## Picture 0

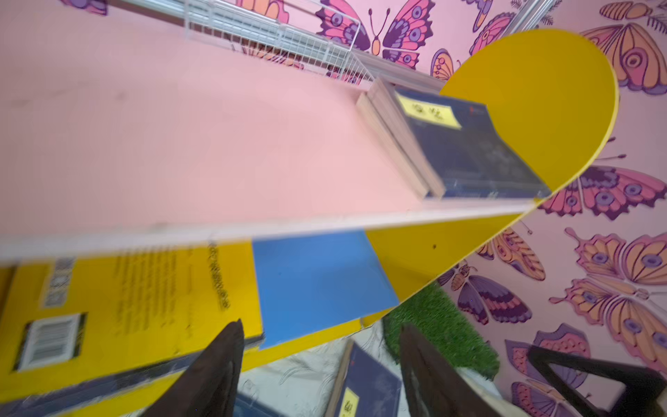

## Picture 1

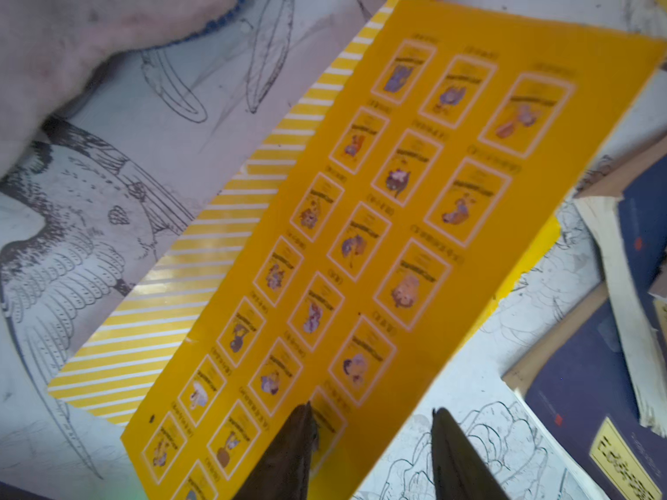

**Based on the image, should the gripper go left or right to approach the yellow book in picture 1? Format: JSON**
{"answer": "right"}

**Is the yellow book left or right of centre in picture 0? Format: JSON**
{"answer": "left"}

